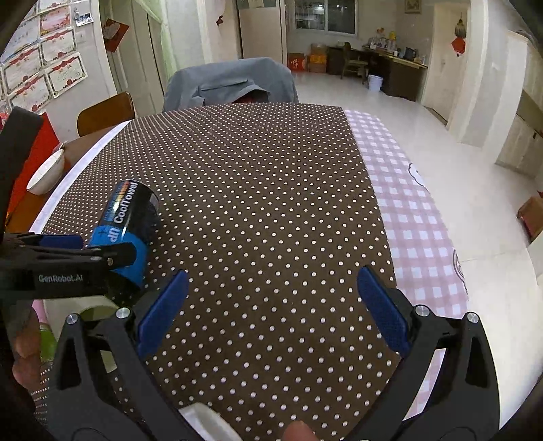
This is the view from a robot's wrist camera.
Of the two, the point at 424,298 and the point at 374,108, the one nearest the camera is the point at 424,298.
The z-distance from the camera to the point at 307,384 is 5 in.
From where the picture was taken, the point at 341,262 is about 7 in away.
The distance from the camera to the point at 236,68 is 24 in.
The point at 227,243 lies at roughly 8 in from the camera.
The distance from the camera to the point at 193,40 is 56 in.
